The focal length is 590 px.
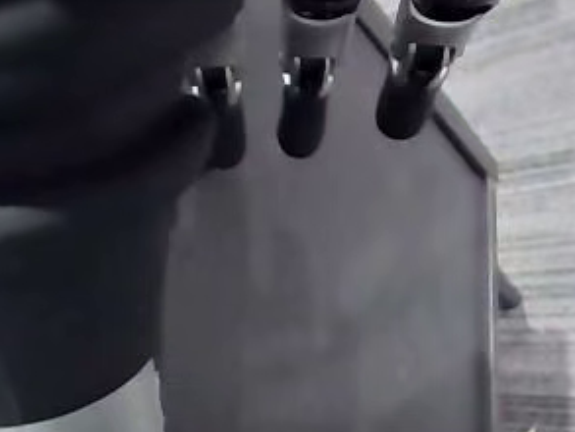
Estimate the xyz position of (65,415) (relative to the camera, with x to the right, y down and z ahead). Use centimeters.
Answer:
(-2.3, 2.1, 5.8)

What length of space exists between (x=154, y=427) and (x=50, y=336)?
0.87 inches

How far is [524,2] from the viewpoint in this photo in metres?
0.79

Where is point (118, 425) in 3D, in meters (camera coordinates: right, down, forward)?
(-0.019, 0.023, 0.062)

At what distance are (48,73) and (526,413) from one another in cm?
68.1

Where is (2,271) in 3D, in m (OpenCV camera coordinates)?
(-0.025, 0.005, 0.049)

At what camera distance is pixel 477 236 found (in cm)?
44.8

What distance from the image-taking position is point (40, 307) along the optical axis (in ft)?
0.17

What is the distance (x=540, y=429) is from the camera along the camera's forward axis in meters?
0.62

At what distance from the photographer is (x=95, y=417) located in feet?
0.20

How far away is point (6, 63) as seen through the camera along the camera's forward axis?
4.2 centimetres

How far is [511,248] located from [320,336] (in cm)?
50.8

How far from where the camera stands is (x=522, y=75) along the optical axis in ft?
2.48

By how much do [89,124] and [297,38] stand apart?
10.1 cm

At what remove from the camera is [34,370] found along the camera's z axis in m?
0.05

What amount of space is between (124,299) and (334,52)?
0.11 m

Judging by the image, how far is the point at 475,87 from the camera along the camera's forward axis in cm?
78.5

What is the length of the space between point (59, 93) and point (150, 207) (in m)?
0.01
